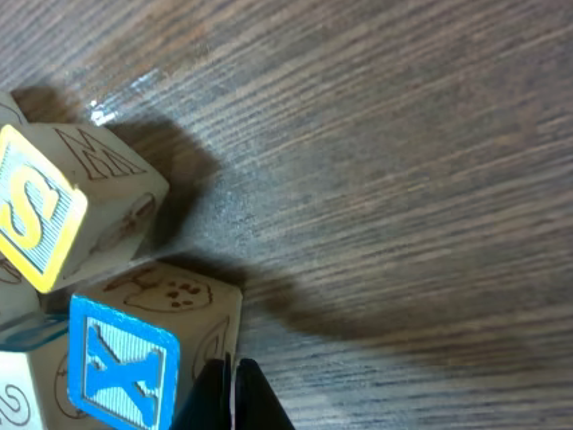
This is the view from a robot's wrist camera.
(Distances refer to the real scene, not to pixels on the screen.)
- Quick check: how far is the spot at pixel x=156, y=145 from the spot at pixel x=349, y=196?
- 5.2cm
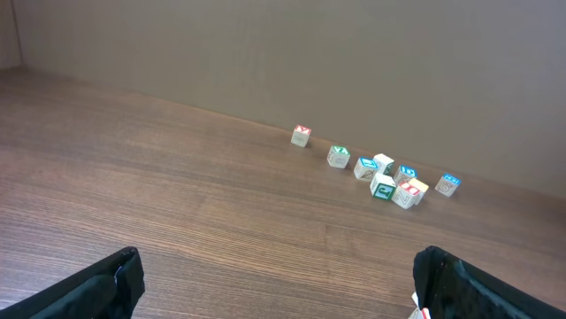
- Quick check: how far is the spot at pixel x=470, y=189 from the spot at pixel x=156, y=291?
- 62.3cm
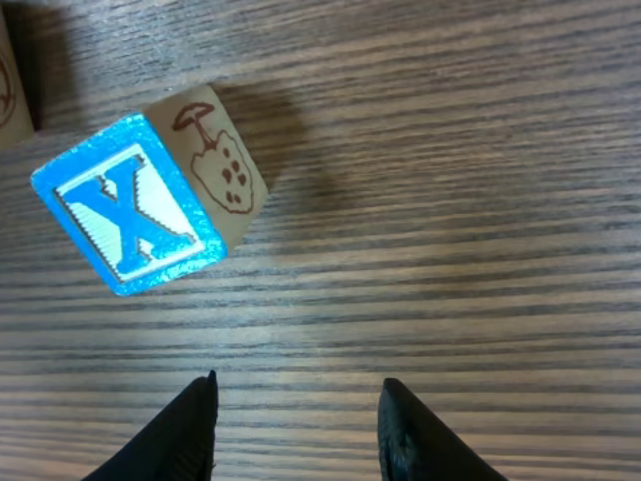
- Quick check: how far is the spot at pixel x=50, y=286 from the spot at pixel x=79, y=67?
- 7.0cm
